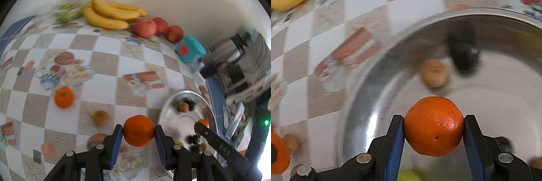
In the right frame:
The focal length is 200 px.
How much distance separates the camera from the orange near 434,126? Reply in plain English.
Estimated at 0.106 m.
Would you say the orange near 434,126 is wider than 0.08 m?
no
